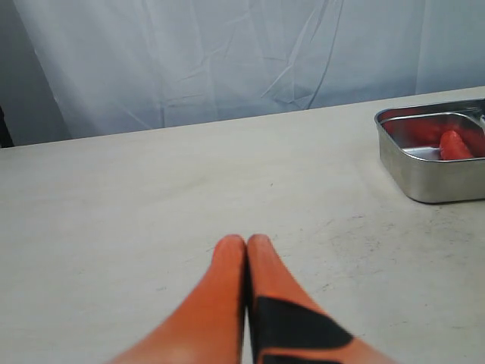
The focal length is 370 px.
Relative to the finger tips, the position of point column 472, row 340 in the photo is lower.
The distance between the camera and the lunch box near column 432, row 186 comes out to 0.422 metres.
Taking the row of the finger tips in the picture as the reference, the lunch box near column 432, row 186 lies above it.
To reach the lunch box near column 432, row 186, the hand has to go right.
